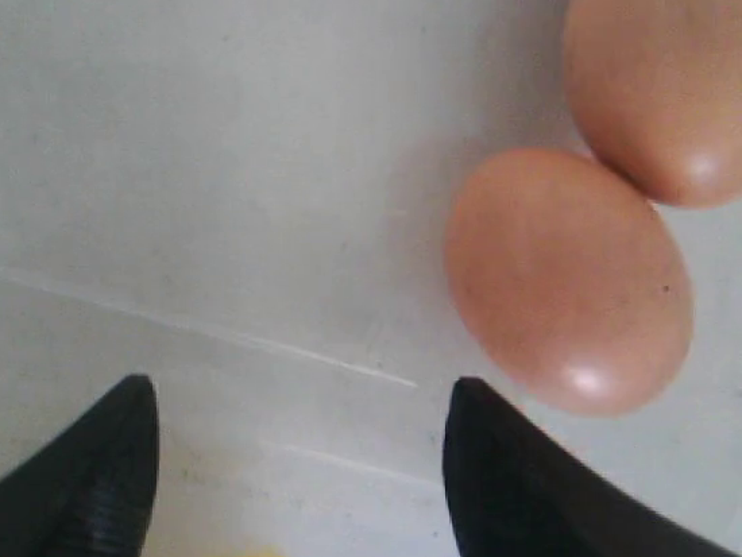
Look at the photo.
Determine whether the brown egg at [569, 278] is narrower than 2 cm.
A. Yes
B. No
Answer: B
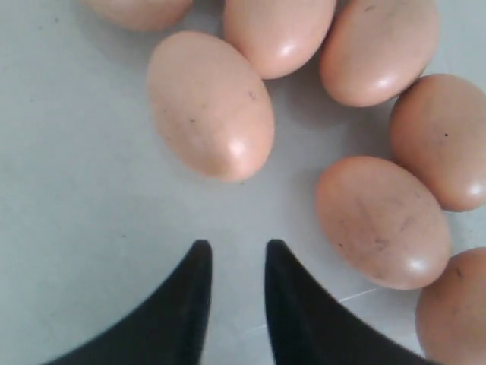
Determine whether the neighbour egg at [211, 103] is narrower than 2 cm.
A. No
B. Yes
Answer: A
